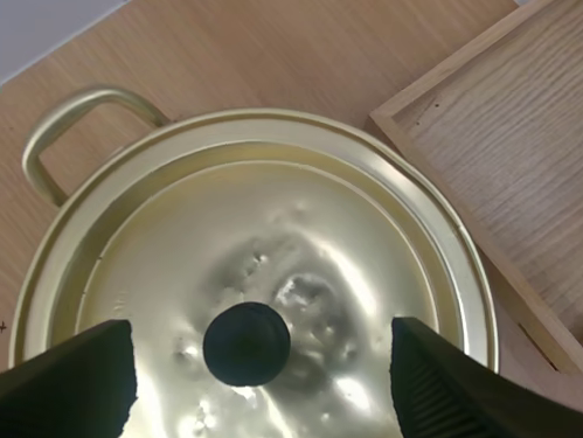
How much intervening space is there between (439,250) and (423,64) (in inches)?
5.48

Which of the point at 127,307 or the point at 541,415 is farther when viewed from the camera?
the point at 127,307

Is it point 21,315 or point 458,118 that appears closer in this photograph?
point 21,315

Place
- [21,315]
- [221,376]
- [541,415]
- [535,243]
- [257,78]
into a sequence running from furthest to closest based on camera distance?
[257,78] > [535,243] > [21,315] > [221,376] > [541,415]

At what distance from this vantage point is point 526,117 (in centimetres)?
24.0

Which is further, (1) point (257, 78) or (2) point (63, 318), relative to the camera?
(1) point (257, 78)

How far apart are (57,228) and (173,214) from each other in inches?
1.63

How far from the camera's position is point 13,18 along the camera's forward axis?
270 mm

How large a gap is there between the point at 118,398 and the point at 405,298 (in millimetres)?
100

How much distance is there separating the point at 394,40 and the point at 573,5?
0.103 m

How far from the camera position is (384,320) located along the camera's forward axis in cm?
16.1

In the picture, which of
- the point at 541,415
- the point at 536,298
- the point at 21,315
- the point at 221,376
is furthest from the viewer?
the point at 536,298

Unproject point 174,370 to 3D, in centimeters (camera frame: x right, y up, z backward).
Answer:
(-4.1, -5.3, -15.9)

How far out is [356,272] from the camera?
0.539ft

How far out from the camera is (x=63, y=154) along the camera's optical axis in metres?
0.254

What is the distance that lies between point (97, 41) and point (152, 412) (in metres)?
0.212

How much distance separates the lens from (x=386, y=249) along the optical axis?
6.58 inches

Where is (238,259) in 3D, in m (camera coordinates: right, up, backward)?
(-0.019, -0.015, -0.166)

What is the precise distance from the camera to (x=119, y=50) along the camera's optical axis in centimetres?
26.5

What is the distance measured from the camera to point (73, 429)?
3.45 inches

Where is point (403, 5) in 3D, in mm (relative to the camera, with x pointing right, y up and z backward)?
(66, 126, -265)

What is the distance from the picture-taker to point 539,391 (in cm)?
22.1

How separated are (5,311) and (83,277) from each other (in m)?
0.102
